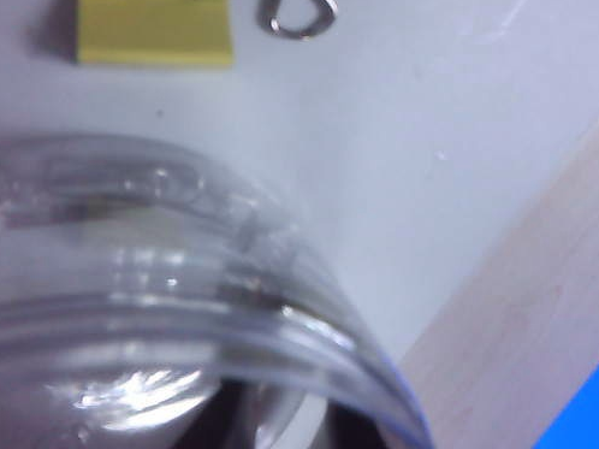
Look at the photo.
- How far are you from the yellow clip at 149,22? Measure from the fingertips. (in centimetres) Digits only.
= 6.8
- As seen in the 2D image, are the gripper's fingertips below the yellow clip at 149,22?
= yes
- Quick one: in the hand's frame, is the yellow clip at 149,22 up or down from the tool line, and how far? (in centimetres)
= up 5.4
